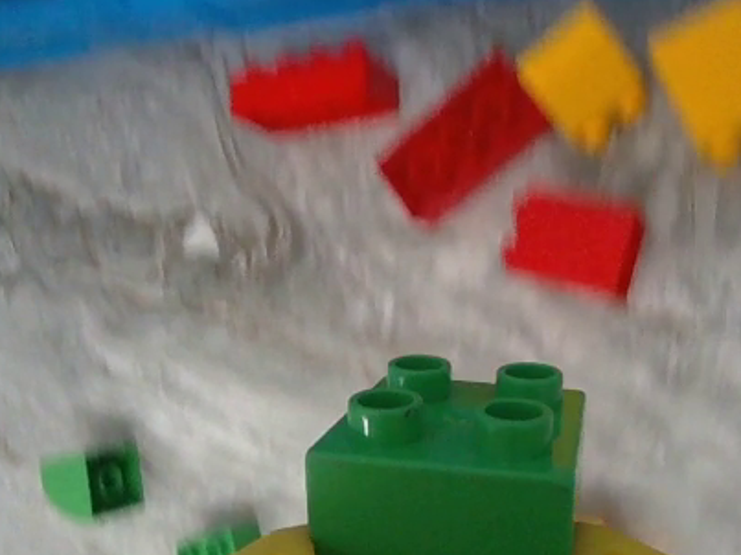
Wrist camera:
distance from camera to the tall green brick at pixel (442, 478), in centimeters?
7.9 centimeters
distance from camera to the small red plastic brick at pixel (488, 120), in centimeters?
26.4 centimeters
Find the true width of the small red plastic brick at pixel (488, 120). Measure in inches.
1.3 inches
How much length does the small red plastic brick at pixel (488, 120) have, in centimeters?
6.1 centimeters
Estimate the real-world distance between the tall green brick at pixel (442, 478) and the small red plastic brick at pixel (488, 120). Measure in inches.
8.1 inches
